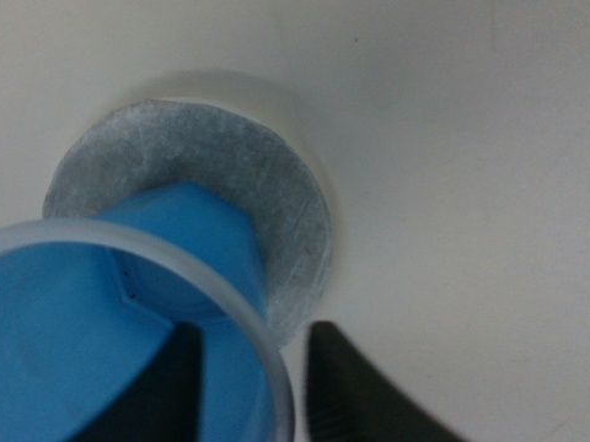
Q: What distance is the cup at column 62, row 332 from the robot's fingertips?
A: about 6.8 cm
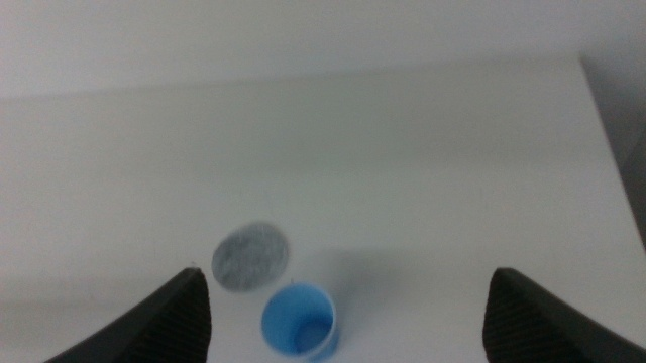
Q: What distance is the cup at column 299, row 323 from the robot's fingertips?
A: about 36.5 cm
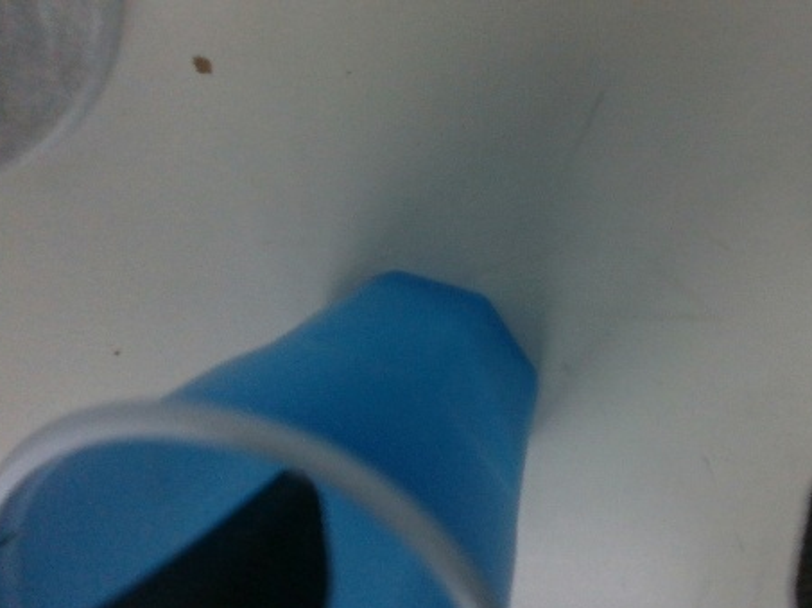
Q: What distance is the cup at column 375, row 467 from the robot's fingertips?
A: about 2.9 cm
